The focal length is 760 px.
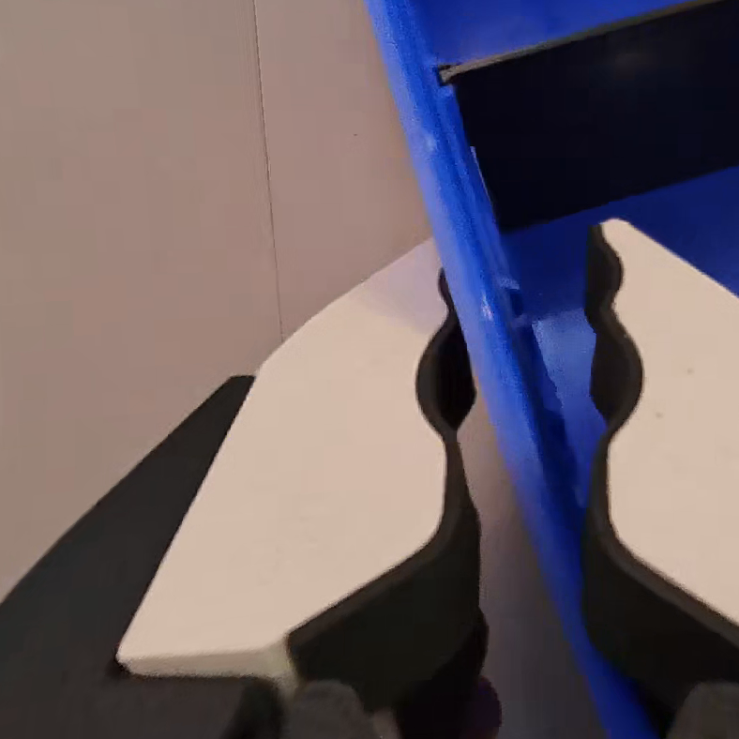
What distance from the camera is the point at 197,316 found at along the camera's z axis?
285 mm

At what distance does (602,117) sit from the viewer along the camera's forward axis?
15.7 centimetres

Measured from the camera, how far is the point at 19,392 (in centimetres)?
29.2

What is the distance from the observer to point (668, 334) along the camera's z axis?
9.2 centimetres

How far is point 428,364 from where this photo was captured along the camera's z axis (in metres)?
0.095

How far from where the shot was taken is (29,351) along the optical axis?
296 millimetres

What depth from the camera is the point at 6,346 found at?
298 millimetres

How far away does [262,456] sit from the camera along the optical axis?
0.086 m
